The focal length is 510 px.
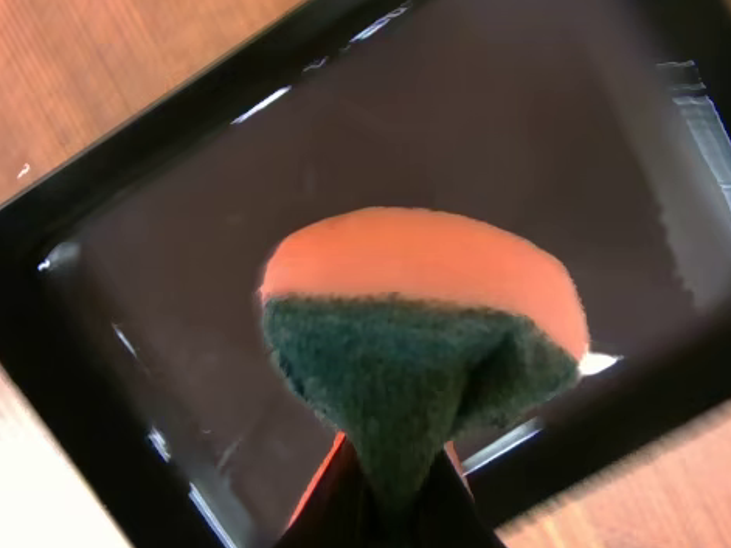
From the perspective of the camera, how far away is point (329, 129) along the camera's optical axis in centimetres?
20.8

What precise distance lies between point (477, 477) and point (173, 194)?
0.175 metres

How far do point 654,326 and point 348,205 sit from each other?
0.138 m

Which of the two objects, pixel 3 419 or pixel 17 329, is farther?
pixel 3 419

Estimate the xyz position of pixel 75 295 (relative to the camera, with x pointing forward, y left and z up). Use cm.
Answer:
(22.5, 12.6, -0.9)

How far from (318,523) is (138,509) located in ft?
0.575

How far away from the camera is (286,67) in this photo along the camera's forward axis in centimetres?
20.1

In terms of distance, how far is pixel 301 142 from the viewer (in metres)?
0.209

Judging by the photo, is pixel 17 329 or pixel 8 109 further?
pixel 8 109

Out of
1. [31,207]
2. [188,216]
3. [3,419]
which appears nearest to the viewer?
[31,207]

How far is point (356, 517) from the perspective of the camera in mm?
64

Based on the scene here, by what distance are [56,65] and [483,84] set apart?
0.591 feet

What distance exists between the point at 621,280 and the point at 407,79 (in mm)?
121

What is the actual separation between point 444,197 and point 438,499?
156mm

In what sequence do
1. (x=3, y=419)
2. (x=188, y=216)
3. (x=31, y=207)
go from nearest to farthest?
(x=31, y=207), (x=188, y=216), (x=3, y=419)

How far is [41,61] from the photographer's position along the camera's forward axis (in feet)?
0.719

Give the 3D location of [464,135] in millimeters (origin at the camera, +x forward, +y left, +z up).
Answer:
(204, -41, 56)

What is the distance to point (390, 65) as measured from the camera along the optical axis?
0.202m

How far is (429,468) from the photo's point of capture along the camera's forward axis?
72mm

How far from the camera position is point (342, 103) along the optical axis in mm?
206

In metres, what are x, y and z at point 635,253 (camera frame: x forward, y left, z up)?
(0.203, -0.112, 0.008)

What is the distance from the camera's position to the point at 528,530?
226mm
